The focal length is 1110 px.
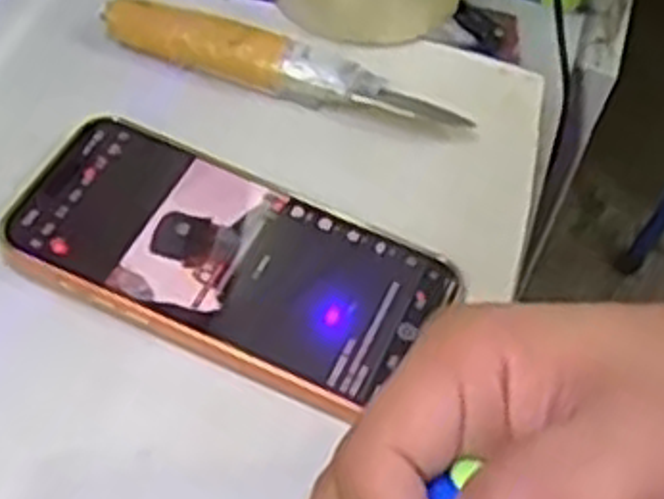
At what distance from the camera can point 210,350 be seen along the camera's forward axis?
15.36 inches

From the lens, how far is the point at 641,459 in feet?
0.758

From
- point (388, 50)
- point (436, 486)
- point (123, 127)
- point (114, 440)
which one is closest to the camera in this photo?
point (436, 486)

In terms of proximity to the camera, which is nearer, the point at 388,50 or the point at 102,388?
the point at 102,388

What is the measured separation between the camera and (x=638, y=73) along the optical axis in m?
1.757

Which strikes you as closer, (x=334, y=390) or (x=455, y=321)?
(x=455, y=321)

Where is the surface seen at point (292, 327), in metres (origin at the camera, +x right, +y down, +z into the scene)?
(-0.014, 0.028, 0.398)

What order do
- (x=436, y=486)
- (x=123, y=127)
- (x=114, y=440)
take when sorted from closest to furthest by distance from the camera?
(x=436, y=486) → (x=114, y=440) → (x=123, y=127)

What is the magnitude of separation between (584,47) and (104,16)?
0.270m

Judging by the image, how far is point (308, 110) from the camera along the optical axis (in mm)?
479

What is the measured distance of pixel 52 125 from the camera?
0.457m

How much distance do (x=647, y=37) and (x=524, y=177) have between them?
135.5cm

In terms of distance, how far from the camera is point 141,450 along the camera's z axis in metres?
0.372

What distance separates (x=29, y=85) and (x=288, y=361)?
17.5 cm

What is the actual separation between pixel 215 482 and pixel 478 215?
0.160m

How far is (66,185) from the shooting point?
421mm

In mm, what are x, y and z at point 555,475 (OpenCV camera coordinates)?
(46, 46, 229)

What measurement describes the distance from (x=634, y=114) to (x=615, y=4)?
1214 millimetres

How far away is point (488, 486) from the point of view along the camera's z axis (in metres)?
0.229

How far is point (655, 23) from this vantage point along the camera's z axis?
1715mm

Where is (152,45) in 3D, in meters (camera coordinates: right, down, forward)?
(-0.078, -0.089, 0.481)

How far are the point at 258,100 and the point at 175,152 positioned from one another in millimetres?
55
